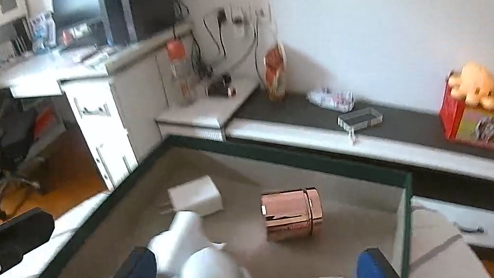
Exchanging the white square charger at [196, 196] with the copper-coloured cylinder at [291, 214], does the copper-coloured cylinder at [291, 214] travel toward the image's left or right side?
Left.
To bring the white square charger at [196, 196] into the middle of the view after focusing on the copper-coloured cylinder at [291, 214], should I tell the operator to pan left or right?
Left.
